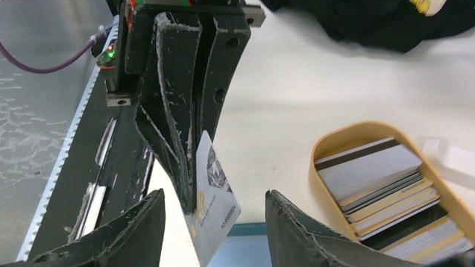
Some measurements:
**Question:** Tell the distance of the fingers tips to the white credit card at x=211, y=221.
**Answer:** 46 mm

**Question:** The card holder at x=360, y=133 is on the left or the right of the end effector?
**Answer:** Right

**Question:** For this image, determine the depth of the card holder.
**Answer:** 334 mm

